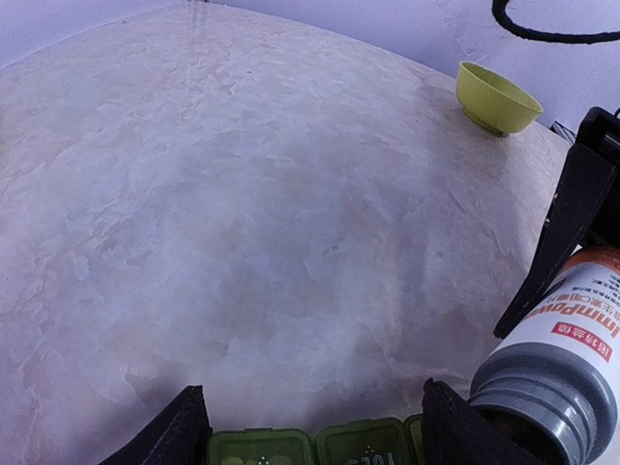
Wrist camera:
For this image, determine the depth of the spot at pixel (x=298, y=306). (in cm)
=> About 13.9cm from the camera.
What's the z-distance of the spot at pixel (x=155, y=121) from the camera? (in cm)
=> Approximately 20.7cm.
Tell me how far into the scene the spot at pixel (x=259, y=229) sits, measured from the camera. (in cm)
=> Close to 16.3cm.
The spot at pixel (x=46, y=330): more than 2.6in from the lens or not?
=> Yes
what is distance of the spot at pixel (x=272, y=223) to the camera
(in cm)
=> Close to 16.8cm.
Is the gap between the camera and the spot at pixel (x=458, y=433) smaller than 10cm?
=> Yes
